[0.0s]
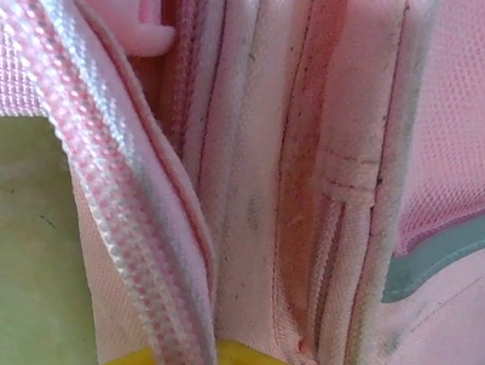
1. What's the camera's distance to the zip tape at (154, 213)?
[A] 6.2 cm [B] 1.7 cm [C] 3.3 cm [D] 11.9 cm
[A] 6.2 cm
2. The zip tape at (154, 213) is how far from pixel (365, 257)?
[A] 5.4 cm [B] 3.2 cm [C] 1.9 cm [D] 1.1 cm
[A] 5.4 cm
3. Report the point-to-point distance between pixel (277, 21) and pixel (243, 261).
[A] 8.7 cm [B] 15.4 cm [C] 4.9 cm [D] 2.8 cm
[C] 4.9 cm
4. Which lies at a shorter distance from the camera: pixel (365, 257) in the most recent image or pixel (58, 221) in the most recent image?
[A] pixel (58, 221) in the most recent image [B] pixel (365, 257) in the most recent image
[B] pixel (365, 257) in the most recent image
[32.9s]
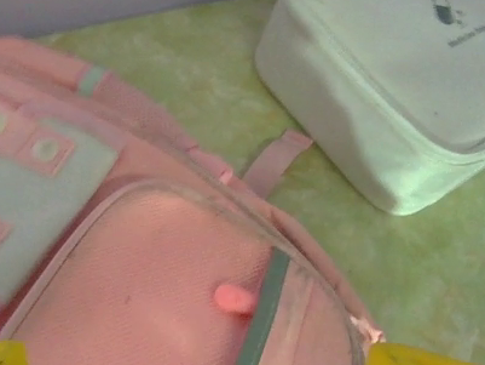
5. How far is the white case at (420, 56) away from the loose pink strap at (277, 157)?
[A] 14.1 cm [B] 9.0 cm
[A] 14.1 cm
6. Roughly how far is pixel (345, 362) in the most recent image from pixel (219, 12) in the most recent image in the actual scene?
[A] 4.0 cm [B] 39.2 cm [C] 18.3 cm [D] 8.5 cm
[B] 39.2 cm
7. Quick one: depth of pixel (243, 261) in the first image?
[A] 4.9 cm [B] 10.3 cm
[B] 10.3 cm
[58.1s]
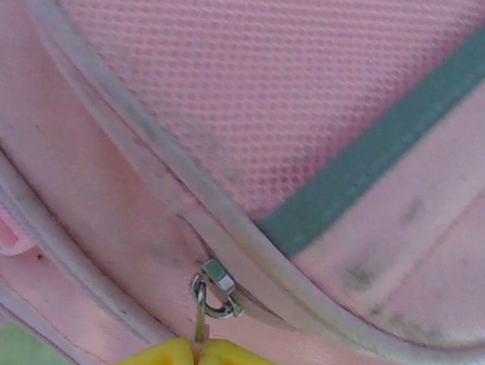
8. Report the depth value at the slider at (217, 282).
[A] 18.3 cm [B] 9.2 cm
[B] 9.2 cm
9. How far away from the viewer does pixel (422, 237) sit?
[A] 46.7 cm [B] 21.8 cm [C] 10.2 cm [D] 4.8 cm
[C] 10.2 cm
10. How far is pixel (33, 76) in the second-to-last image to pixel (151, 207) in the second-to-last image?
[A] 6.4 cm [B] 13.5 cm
[B] 13.5 cm
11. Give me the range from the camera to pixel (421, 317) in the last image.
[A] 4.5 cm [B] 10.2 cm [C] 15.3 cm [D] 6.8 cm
[B] 10.2 cm
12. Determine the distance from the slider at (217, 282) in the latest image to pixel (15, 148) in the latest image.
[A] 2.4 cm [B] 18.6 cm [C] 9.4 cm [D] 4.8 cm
[D] 4.8 cm
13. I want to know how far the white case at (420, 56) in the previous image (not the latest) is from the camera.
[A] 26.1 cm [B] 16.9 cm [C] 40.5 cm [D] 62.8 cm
[C] 40.5 cm
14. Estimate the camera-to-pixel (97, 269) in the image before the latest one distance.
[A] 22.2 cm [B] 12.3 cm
[A] 22.2 cm
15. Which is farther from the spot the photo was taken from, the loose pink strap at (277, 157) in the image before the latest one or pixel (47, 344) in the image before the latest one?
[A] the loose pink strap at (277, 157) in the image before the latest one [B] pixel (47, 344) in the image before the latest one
[A] the loose pink strap at (277, 157) in the image before the latest one
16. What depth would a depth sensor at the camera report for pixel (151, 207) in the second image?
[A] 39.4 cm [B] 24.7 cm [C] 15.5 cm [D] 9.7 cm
[B] 24.7 cm
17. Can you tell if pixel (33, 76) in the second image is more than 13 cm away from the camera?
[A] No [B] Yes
[B] Yes
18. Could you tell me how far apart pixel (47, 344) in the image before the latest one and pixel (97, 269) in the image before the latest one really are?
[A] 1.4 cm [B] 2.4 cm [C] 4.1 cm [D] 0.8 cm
[C] 4.1 cm
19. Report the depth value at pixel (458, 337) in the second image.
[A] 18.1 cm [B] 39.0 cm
[B] 39.0 cm
